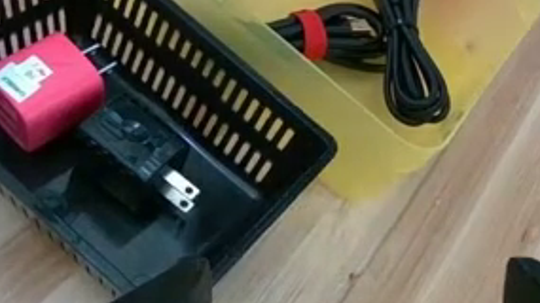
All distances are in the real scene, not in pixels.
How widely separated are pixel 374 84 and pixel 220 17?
0.410ft

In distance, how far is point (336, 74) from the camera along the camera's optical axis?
14.54 inches

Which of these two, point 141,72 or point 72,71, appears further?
point 141,72

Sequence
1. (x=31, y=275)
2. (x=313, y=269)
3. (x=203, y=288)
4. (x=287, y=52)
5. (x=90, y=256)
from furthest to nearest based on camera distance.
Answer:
(x=313, y=269), (x=287, y=52), (x=31, y=275), (x=90, y=256), (x=203, y=288)

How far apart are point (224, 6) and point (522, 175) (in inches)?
8.52

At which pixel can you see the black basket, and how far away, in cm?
[247, 158], 29.8 cm

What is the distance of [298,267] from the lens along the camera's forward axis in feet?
0.961

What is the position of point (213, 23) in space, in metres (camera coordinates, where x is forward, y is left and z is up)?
(0.291, 0.026, 0.059)

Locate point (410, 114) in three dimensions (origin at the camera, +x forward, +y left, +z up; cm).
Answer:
(32.4, -7.5, 1.9)

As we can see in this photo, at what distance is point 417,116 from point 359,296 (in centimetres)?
10.0

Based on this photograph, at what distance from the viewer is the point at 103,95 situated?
0.913 ft

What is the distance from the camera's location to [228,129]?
11.69 inches

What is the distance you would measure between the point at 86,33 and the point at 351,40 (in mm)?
146

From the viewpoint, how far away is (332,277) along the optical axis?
0.968ft

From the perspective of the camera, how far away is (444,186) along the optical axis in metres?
0.349

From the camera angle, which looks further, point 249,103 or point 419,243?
point 419,243

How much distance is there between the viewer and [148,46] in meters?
0.298

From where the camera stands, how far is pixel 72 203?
0.275 metres
